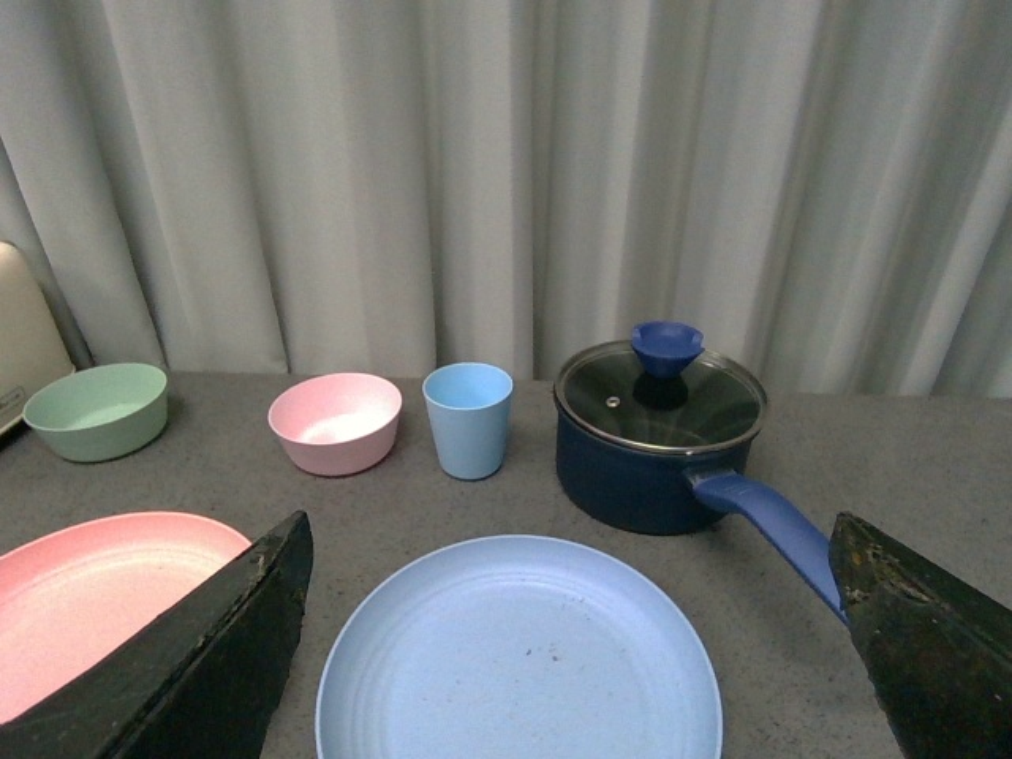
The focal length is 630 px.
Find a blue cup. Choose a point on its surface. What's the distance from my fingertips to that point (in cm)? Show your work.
Where the fingertips would meet: at (556, 528), depth ≈ 10.0 cm
Blue cup: at (468, 396), depth ≈ 58.4 cm
Forward = object depth − fingertip depth = 58.4 − 10.0 = 48.4 cm
Right of the fingertips ≈ -4.3 cm
Down from the fingertips ≈ -1.4 cm
Total distance = √(forward² + right² + down²) = √(48.4² + (-4.3)² + (-1.4)²) = 48.6 cm
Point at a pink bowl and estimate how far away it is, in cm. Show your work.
Location: (332, 422)
Opposite edges: (269, 424), (396, 424)
Size in the image = 396 − 269 = 127 px
Real size ≈ 11.4 cm
Distance from the camera = focal length × real size ÷ size in the image = 630 × 11.4 ÷ 127 = 56.6 cm
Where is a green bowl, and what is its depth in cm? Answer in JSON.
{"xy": [124, 418], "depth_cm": 56.9}
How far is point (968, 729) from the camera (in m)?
0.073
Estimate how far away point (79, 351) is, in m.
0.708
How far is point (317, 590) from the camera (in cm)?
45.2
